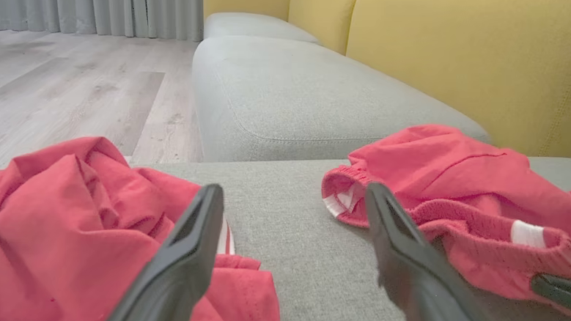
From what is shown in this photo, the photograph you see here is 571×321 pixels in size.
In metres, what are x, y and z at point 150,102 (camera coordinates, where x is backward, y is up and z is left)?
(-1.694, 0.269, 0.629)

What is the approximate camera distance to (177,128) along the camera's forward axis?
1.434 metres

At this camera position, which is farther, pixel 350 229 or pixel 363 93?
pixel 363 93

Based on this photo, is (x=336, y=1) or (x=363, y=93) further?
(x=336, y=1)

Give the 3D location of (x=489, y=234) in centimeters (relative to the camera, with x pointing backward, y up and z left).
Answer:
(-23.1, -4.9, -13.5)

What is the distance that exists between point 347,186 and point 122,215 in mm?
170

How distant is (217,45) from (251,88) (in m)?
0.561

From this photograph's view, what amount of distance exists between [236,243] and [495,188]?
7.54 inches

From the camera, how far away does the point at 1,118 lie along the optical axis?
1.381 meters

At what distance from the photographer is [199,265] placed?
0.258 feet

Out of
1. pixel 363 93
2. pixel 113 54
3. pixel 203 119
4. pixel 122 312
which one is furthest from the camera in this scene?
pixel 113 54

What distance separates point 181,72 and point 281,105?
5.820ft

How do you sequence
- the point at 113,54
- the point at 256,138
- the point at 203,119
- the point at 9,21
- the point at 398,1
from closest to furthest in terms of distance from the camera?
the point at 256,138, the point at 203,119, the point at 398,1, the point at 113,54, the point at 9,21

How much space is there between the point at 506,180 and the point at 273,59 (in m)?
0.820

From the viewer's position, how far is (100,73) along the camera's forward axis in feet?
6.847

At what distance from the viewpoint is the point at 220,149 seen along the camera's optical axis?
2.246ft

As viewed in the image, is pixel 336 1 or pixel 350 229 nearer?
pixel 350 229

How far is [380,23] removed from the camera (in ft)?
4.385

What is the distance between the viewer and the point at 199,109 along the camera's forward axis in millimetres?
1062

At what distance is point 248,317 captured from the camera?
0.580 ft

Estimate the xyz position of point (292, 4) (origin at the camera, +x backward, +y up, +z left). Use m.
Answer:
(-2.557, 1.112, -0.057)

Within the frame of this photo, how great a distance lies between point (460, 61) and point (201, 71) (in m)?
0.746

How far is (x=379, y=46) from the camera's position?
4.392 ft
